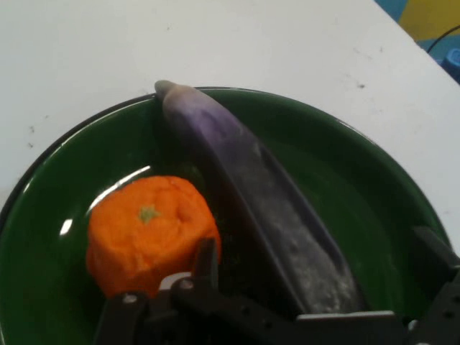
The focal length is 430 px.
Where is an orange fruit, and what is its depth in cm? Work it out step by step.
Location: (152, 241)
Edge pixels: (86, 264), (209, 209)
Span in the image = √((209 − 86)² + (264 − 209)²) = 135 px
Real span ≈ 6.1 cm
Distance from the camera = focal length × real span ÷ span in the image = 430 × 6.1 ÷ 135 = 19.4 cm
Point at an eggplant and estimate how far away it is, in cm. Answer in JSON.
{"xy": [251, 195], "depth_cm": 20.5}
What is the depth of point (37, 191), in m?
0.22
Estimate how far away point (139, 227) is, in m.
0.19
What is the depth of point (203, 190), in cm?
25.6
